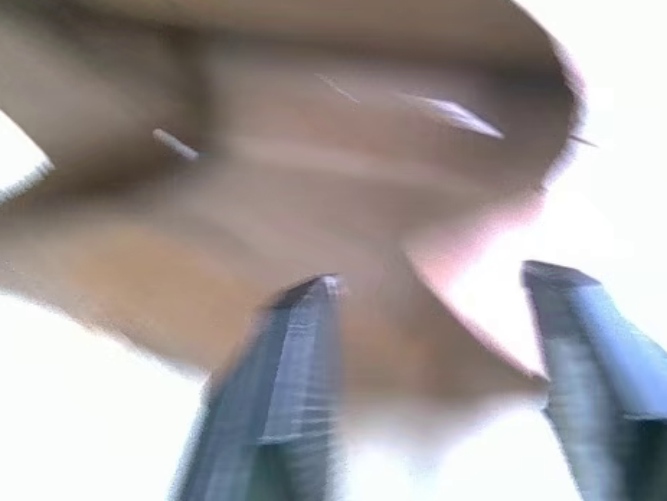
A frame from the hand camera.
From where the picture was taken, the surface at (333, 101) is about 18 cm away.
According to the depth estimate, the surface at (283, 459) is 6 cm from the camera.
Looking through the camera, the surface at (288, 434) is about 6 cm away.
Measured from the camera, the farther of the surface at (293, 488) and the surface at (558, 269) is the surface at (558, 269).
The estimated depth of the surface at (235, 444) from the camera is 6 cm.
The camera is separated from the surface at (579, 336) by 7 cm.
